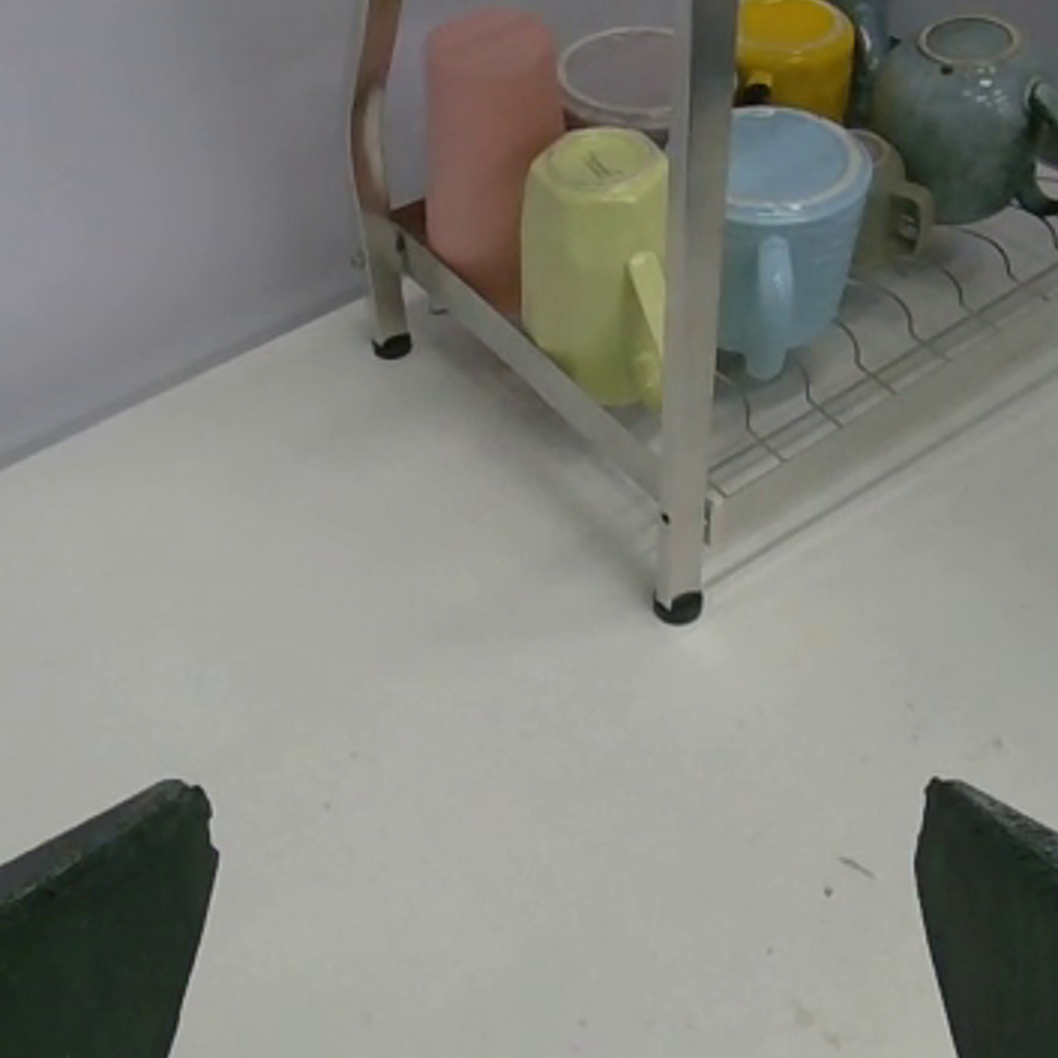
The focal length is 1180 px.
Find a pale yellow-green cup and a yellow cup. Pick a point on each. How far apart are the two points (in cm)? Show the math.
Pale yellow-green cup: pixel (597, 184), depth ≈ 51.4 cm
Yellow cup: pixel (795, 40), depth ≈ 63.2 cm
Gap in the image plane ≈ 16.8 cm
Depth gap = 63.2 - 51.4 = 11.8 cm
Distance = sqrt(gap in the image plane^2 + depth gap^2) = sqrt(16.8^2 + 11.8^2) = 20.5 cm
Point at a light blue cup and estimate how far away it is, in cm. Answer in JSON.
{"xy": [795, 175], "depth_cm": 55.5}
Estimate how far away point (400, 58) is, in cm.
59.6
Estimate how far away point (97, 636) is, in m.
0.568
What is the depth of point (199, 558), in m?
0.597
